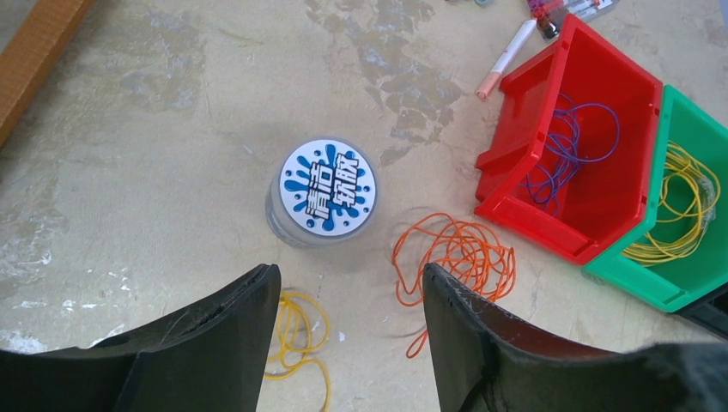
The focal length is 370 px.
If we cropped this photo down to only its left half, would the part of the green bin at x=670, y=283 still be in it?
no
Would turning the camera to the left make the red bin at x=579, y=69 drift toward the edge of the frame?
yes
